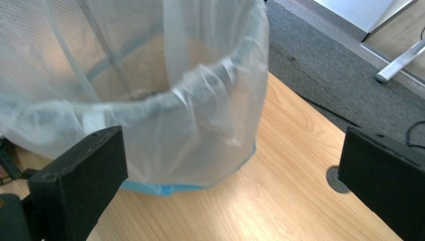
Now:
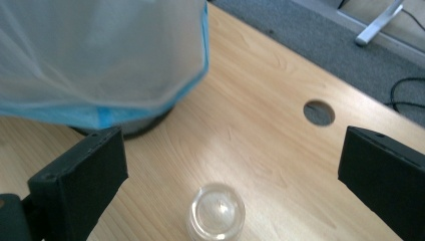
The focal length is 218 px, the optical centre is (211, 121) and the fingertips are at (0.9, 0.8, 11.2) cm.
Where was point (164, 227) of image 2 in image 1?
out of view
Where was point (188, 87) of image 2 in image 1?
[237, 168]
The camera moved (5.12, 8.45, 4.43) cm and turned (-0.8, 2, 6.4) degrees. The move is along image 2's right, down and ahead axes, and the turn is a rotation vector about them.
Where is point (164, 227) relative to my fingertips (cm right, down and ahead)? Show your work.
In image 1: out of view, so can't triangulate
Estimated depth ~ 26.4 cm
Right of the camera ~ -5.7 cm
Down from the camera ~ 13.0 cm
From the fingertips = (right, down, depth) - fingertips = (-5.7, 13.0, 26.4) - (0.9, 0.8, 11.2) = (-6.6, 12.2, 15.2) cm
Between the fingers? no
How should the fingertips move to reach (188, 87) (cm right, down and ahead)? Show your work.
In image 1: (237, 168)
Lens distortion: small
Corrected for the turn = (237, 168) rotated by (0.8, -2, -6.4) degrees = (234, 162)
Shift in y = 162 - 87 = 75 px
Pixels from centre = 162 - 121 = 41 px
Depth = (focal length * move down - pixels from centre * move ahead) / shift = (218 * 8.45 - 41 * 4.43) / 75 = (1842.1 - 181.63) / 75 = 1660.47 / 75 = 22.1 cm
Right of the camera = (x - centre x) * depth / focal length = (188 - 211) * 22.1 / 218 = -2.3 cm
Down from the camera = (y - centre y) * depth / focal length = (87 - 121) * 22.1 / 218 = -3.4 cm
From the fingertips = (right, down, depth) - fingertips = (-2.3, -3.4, 22.1) - (0.9, 0.8, 11.2) = (-3.2, -4.2, 10.9) cm
Between the fingers? no
